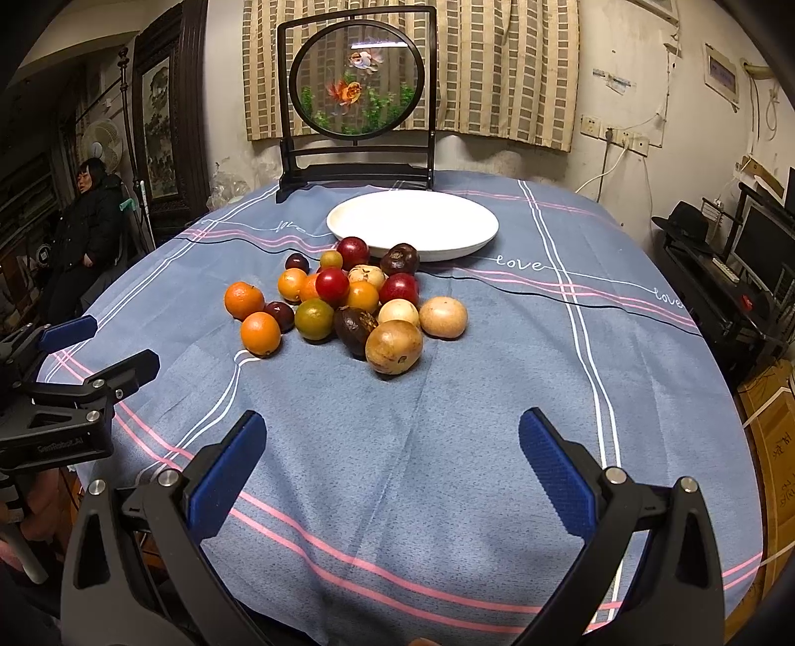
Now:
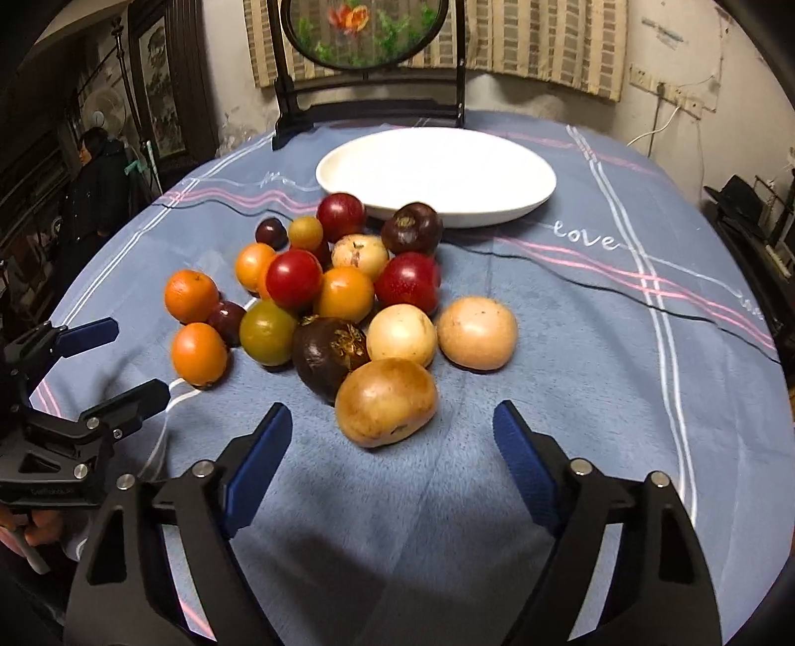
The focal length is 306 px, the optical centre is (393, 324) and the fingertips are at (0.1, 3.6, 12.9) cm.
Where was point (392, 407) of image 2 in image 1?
[400, 339]
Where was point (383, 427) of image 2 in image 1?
[395, 351]
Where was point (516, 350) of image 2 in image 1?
[467, 327]
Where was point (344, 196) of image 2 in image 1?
[355, 238]
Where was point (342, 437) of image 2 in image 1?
[366, 373]
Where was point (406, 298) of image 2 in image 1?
[399, 298]
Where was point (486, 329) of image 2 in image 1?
[448, 312]
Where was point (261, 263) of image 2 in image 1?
[299, 280]
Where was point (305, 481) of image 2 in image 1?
[345, 396]
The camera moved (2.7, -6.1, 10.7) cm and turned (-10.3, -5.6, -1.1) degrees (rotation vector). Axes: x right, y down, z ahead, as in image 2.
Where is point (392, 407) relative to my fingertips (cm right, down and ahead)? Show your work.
In image 1: (400, 339)
Lens distortion: small
Corrected for the turn = (400, 339) rotated by (10.3, 5.6, 1.1) degrees = (431, 284)
Disparity in y = 284 - 407 = -123 px
Pixels from centre = 284 - 324 = -40 px
Depth = (focal length * move down - pixels from centre * move ahead) / disparity = (306 * (-6.1) - (-40) * 10.7) / (-123) = (-1866.6 - (-428)) / (-123) = -1438.6 / (-123) = 11.7 cm
Right of the camera = (x - centre x) * depth / focal length = (392 - 393) * 11.7 / 306 = 0.0 cm
Down from the camera = (y - centre y) * depth / focal length = (407 - 324) * 11.7 / 306 = 3.2 cm
From the fingertips = (right, down, depth) - fingertips = (0.0, 3.2, 11.7) - (0.1, 3.6, 12.9) = (-0.1, -0.4, -1.2) cm
Between the fingers? yes
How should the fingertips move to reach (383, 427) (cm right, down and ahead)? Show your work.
In image 1: (395, 351)
Lens distortion: small
Corrected for the turn = (395, 351) rotated by (10.3, 5.6, 1.1) degrees = (425, 296)
Disparity in y = 296 - 427 = -131 px
Pixels from centre = 296 - 324 = -28 px
Depth = (focal length * move down - pixels from centre * move ahead) / disparity = (306 * (-6.1) - (-28) * 10.7) / (-131) = (-1866.6 - (-299.6)) / (-131) = -1567 / (-131) = 12.0 cm
Right of the camera: about -0.4 cm
Down from the camera: about 4.2 cm
From the fingertips = (right, down, depth) - fingertips = (-0.4, 4.2, 12.0) - (0.1, 3.6, 12.9) = (-0.5, 0.6, -0.9) cm
Between the fingers? yes
